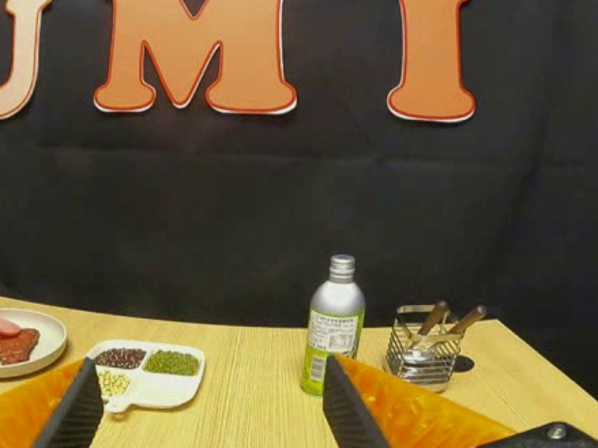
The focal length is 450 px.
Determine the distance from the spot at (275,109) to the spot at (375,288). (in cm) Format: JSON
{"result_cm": 38.9}
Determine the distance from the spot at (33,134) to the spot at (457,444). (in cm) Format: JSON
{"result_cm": 91.4}
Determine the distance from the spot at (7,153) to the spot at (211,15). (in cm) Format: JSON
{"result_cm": 53.5}
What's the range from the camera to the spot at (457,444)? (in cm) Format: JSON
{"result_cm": 9.4}
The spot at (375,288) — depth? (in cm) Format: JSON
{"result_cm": 77.5}
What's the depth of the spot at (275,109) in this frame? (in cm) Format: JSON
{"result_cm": 71.0}
